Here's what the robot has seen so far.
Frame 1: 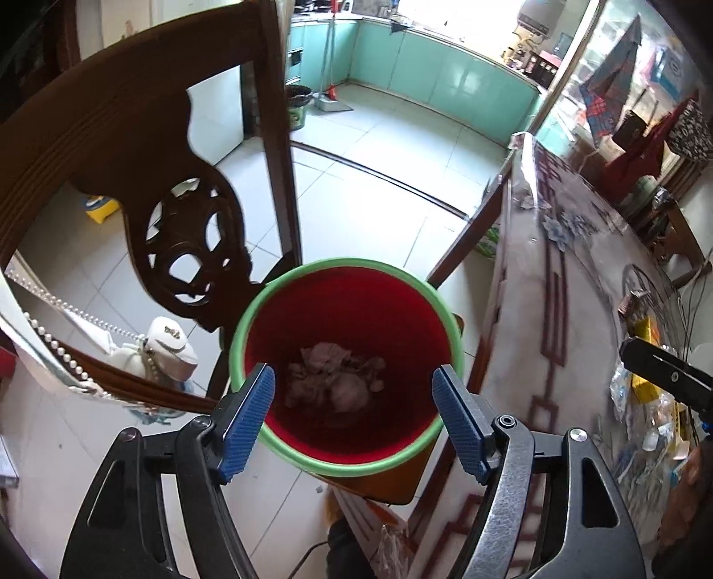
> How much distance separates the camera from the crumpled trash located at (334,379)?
That's 42.7 cm.
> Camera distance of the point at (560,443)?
Looks like 6.1 cm.
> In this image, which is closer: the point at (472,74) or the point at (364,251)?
the point at (364,251)
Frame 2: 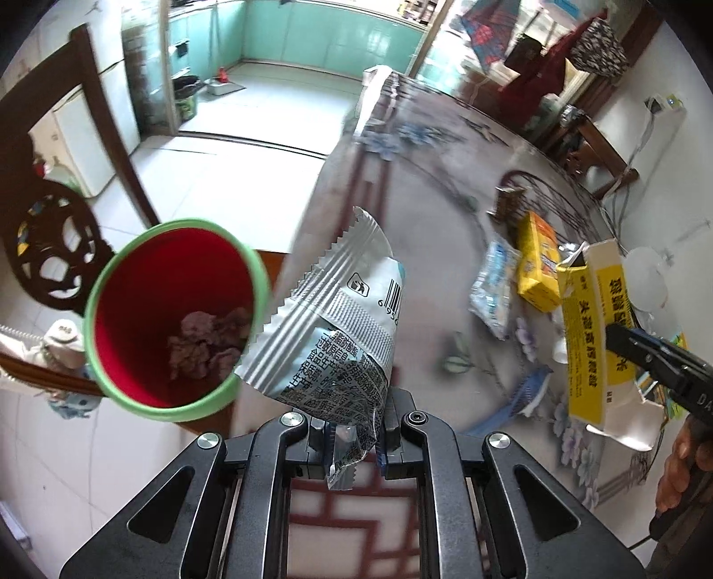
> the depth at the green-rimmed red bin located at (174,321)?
Depth: 40.2 cm.
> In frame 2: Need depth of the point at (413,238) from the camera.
I'd say 27.5 cm.
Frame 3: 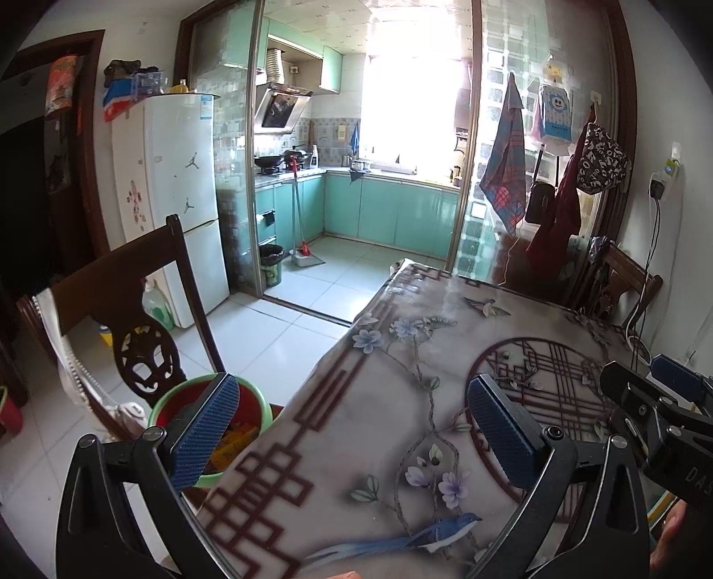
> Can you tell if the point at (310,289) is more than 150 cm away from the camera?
yep
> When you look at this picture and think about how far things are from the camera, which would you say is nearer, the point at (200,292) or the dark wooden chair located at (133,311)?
The dark wooden chair located at (133,311) is in front.
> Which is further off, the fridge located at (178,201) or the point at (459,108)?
The point at (459,108) is deeper.
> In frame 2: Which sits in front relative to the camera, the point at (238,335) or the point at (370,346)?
The point at (370,346) is closer to the camera.
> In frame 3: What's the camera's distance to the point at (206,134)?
Its depth is about 127.2 cm.
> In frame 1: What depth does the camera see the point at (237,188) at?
Approximately 124.2 cm.
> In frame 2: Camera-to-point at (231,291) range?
It's 42.9 cm away.
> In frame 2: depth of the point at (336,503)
Close to 15.6 cm.
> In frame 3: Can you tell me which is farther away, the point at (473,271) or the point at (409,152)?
The point at (409,152) lies farther out.
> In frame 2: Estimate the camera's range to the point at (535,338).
I'd estimate 26.9 cm.
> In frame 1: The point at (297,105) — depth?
Looks like 138.7 cm.
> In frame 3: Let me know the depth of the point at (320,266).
The depth is 243.2 cm.
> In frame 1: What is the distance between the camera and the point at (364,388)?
I'd say 43.6 cm.
